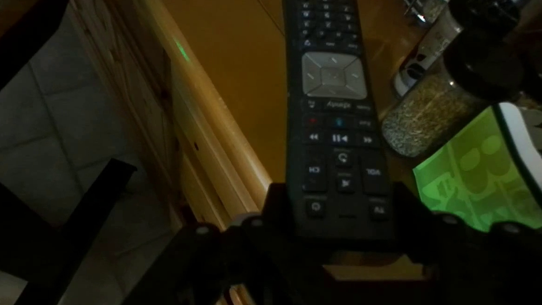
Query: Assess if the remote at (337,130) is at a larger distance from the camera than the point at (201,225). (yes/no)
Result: Yes
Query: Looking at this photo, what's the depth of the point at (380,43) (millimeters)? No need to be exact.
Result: Roughly 328 millimeters
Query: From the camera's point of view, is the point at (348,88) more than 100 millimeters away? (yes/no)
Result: Yes
